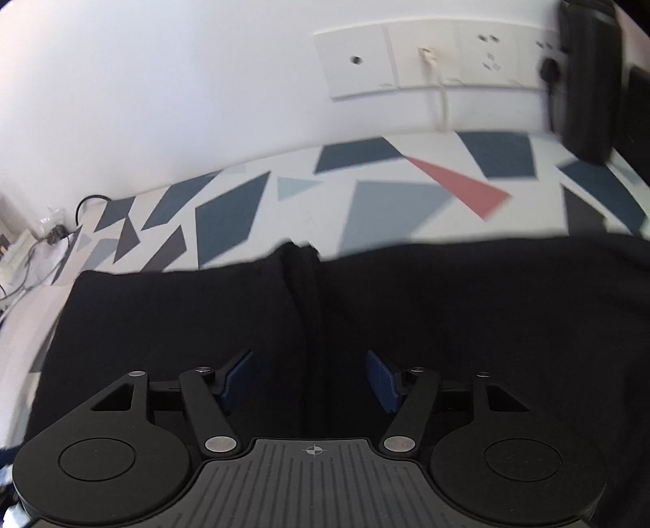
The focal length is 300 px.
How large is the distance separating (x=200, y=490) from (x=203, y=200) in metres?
0.388

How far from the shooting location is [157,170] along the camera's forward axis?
0.452 m

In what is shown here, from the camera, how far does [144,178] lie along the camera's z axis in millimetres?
467

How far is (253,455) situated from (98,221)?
0.618 meters

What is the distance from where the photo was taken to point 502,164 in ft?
0.859

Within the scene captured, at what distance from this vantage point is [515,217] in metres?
0.216

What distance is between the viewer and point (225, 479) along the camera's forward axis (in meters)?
0.047

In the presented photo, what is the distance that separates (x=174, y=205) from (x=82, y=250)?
24.4cm

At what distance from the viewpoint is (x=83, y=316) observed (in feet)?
0.769

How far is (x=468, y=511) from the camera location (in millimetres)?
37

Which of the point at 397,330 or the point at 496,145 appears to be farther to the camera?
the point at 496,145

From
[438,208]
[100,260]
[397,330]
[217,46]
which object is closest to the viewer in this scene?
[397,330]

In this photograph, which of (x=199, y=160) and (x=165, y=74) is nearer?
(x=165, y=74)

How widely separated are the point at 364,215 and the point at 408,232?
4.7cm

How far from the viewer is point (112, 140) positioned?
1.329 feet

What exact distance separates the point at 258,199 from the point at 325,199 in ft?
0.276

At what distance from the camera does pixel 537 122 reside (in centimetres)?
28.2

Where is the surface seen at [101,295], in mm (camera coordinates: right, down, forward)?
(-203, 12, 244)

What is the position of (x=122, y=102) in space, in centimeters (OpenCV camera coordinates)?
(-29.8, -28.7, 34.8)

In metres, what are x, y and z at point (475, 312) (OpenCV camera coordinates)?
(0.082, 0.015, 0.135)

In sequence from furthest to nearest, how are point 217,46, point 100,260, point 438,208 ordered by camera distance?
point 100,260 → point 217,46 → point 438,208

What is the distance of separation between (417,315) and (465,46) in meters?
0.337
